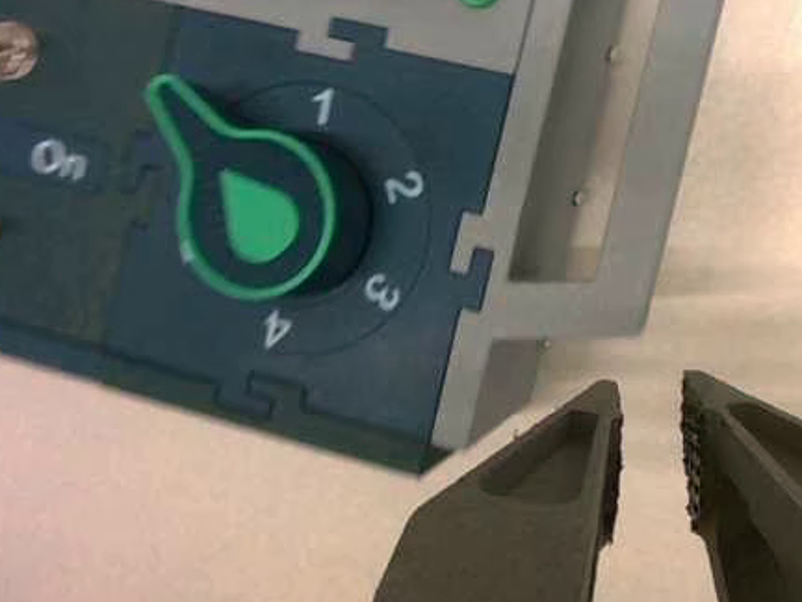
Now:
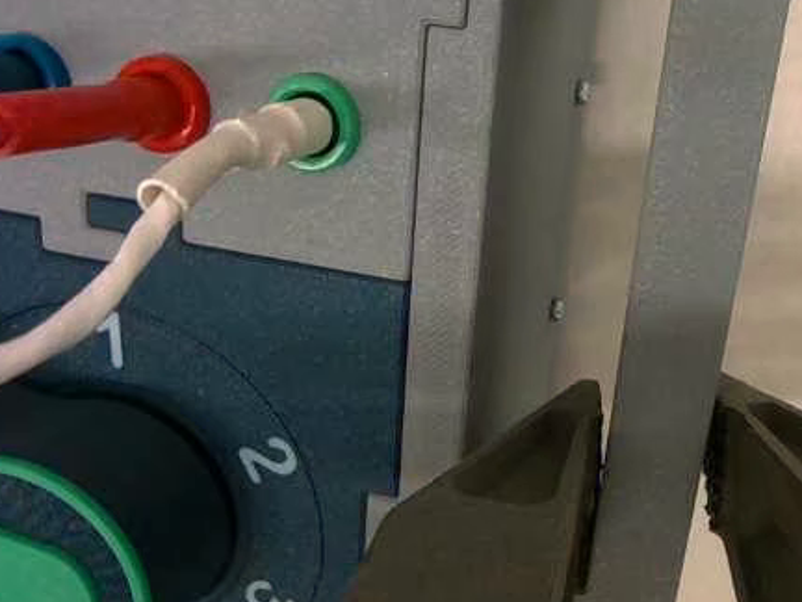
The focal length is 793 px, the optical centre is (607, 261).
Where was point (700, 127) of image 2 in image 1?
[649, 126]
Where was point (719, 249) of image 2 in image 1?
[658, 193]
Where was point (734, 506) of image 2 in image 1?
on the gripper
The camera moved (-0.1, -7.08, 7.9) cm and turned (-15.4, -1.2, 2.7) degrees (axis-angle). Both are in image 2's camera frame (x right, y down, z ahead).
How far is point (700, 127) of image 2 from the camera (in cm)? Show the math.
Match in image 1: (649, 126)
Lens distortion: small
Without the rotation = (649, 126) rotated by (15.4, 1.2, -2.7) degrees = (658, -113)
Parallax in y = -113 - 127 = -240 px
Pixels from centre = -113 - 261 = -374 px
Depth = (focal length · move down - pixels from centre · move ahead) / parallax = (793 · (-7.08) - (-374) · 7.9) / (-240) = (-5614.44 - (-2954.6)) / (-240) = -2659.84 / (-240) = 11.1 cm
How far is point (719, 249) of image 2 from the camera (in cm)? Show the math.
Match in image 1: (658, 193)
Lens distortion: small
Without the rotation = (658, 193) rotated by (15.4, 1.2, -2.7) degrees = (670, -36)
Parallax in y = -36 - 249 = -285 px
Pixels from centre = -36 - 261 = -297 px
Depth = (focal length · move down - pixels from centre · move ahead) / parallax = (793 · (-7.08) - (-297) · 7.9) / (-285) = (-5614.44 - (-2346.3)) / (-285) = -3268.14 / (-285) = 11.5 cm
